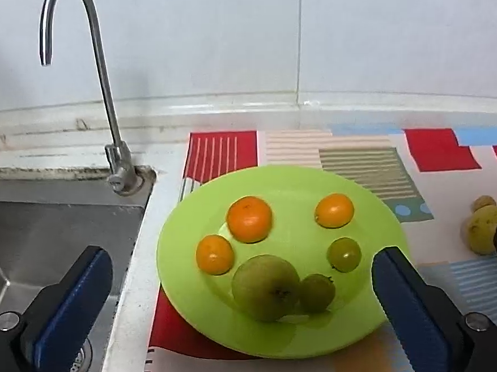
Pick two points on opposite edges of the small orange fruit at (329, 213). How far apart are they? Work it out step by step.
Actual size ≈ 3.8 cm
Edges: (316, 220), (352, 202)
Size in the image = √((352 − 316)² + (220 − 202)²) = 40 px
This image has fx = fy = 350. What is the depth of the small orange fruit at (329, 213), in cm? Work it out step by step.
Depth = focal length × actual size / size in the image = 350 × 3.8 / 40 = 33.2 cm
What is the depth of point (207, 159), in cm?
42.3
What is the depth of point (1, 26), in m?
0.392
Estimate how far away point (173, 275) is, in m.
0.267
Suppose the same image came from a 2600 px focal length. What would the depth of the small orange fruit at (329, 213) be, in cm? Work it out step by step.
Depth = focal length × actual size / size in the image = 2600 × 3.8 / 40 = 247.0 cm
